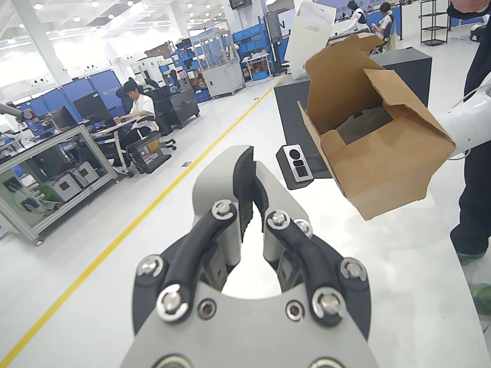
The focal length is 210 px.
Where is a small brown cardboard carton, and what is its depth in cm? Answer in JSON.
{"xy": [384, 171], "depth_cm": 15.1}
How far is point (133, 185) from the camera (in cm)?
269.3
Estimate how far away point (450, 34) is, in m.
4.92
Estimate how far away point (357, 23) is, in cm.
436.5
